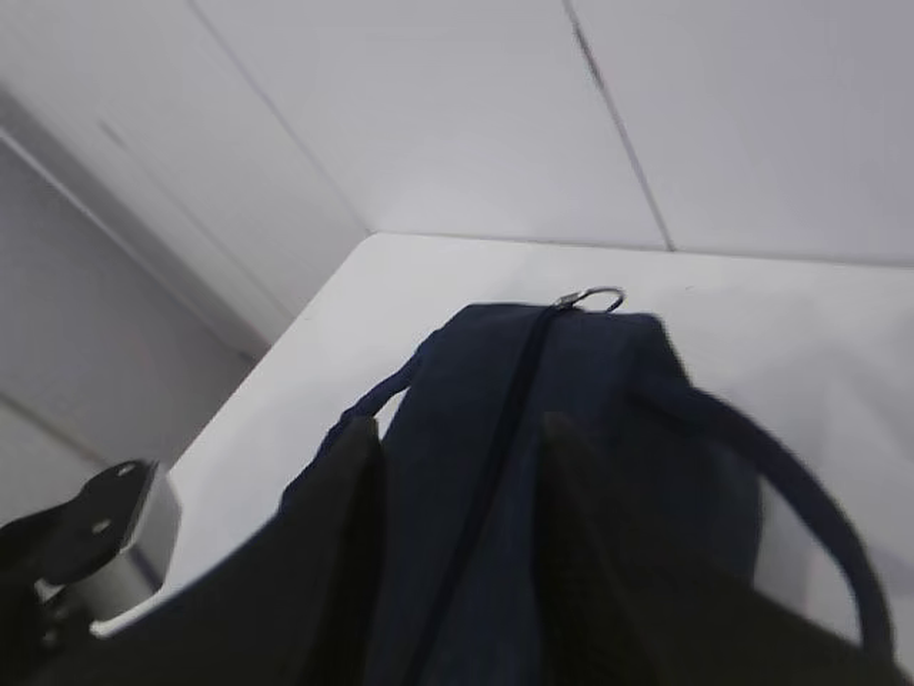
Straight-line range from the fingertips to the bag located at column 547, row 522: 2.6 cm.
